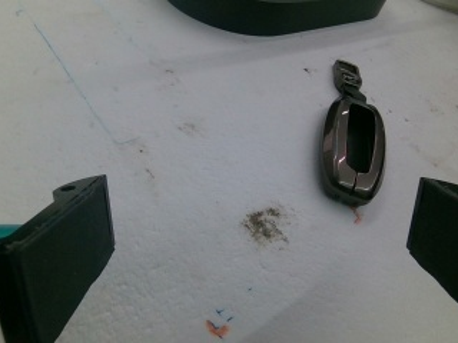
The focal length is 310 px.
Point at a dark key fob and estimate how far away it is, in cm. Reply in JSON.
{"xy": [354, 127], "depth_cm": 20.2}
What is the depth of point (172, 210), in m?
0.151
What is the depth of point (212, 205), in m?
0.158
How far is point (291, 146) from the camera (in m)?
0.198
